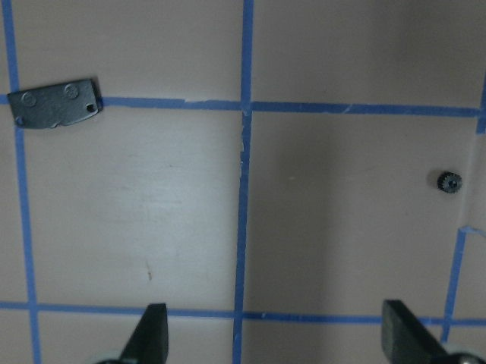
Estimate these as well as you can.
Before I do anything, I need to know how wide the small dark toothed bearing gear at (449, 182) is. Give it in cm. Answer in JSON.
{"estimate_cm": 2.5}
